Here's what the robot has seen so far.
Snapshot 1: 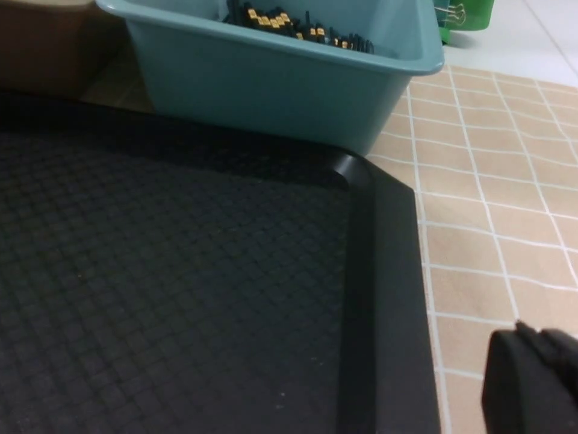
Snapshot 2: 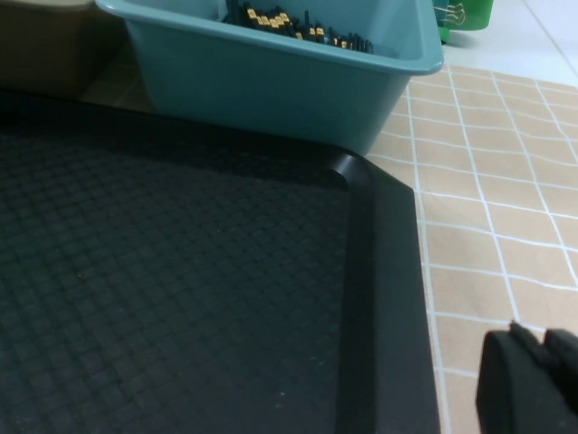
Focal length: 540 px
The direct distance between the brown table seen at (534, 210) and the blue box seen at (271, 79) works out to 19.8 cm.
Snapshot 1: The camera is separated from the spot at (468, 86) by 51.8 cm.
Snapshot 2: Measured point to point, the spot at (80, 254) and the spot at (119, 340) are 6.3 cm apart.
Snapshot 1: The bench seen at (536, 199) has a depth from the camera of 37.6 cm.
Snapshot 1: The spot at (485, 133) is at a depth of 44.7 cm.
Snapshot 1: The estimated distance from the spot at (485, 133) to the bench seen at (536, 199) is 9.2 cm.
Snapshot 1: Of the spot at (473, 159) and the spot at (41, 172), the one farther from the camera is the spot at (473, 159).
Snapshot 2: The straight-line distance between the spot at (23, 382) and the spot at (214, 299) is 8.9 cm.
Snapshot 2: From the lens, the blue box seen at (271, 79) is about 33.9 cm away.
